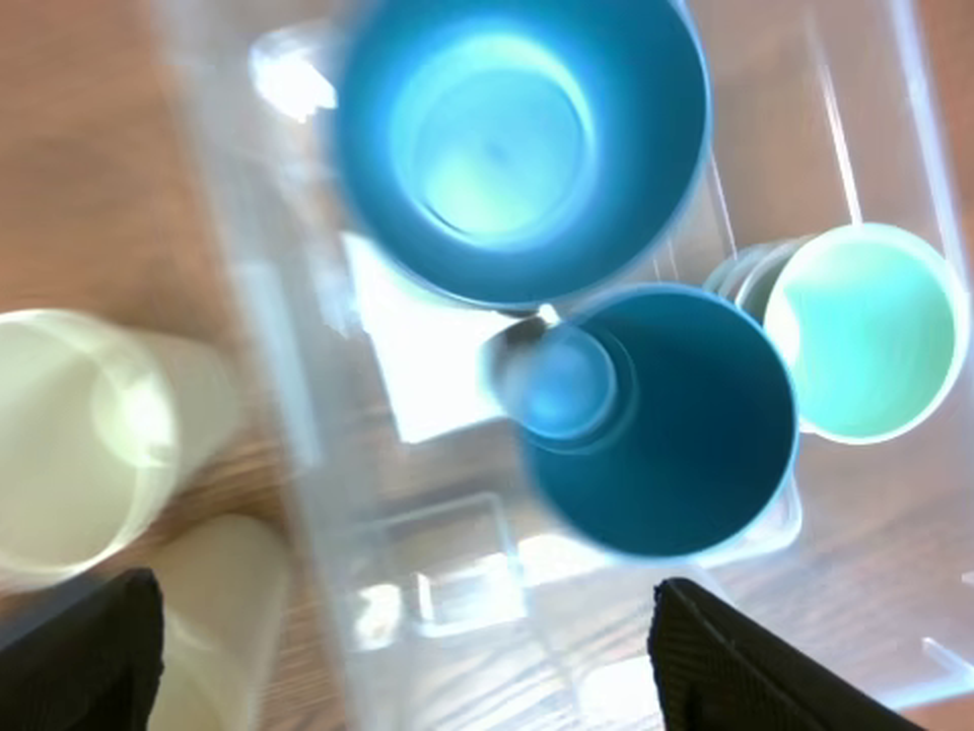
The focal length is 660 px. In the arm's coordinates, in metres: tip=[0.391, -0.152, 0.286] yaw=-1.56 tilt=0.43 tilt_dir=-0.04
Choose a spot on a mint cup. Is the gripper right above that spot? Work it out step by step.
Mint cup: at (867, 307)
Where the gripper would land: (399, 410)
Gap right in the picture ~ 0.196 m
Gap up in the picture ~ 0.055 m
Picture right, in the arm's axes = (cos(yaw), sin(yaw)) = (cos(-1.56), sin(-1.56)) = (0.011, -1.000)
Picture up, in the arm's axes = (-sin(yaw), cos(yaw)) = (1.000, 0.011)
Move = gap right * picture right + gap up * picture up = 0.196 * (0.011, -1.000) + 0.055 * (1.000, 0.011) = (0.057, -0.195) m
Target = tip + move = (0.391, -0.152) + (0.057, -0.195) = (0.448, -0.347) m
Length of the move = sqrt(0.057**2 + (-0.195)**2) = 0.203 m
Lined up (within 0.02 m)? 0.203 >= 0.02, so no
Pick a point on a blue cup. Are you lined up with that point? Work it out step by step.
Blue cup: at (524, 114)
Where the gripper would land: (399, 410)
Gap right in the picture ~ 0.065 m
Gap up in the picture ~ 0.160 m
Picture right, in the arm's axes = (cos(yaw), sin(yaw)) = (cos(-1.56), sin(-1.56)) = (0.011, -1.000)
Picture up, in the arm's axes = (-sin(yaw), cos(yaw)) = (1.000, 0.011)
Move = gap right * picture right + gap up * picture up = 0.065 * (0.011, -1.000) + 0.160 * (1.000, 0.011) = (0.161, -0.063) m
Target = tip + move = (0.391, -0.152) + (0.161, -0.063) = (0.552, -0.215) m
Length of the move = sqrt(0.161**2 + (-0.063)**2) = 0.173 m
Lined up (within 0.02 m)? 0.173 >= 0.02, so no
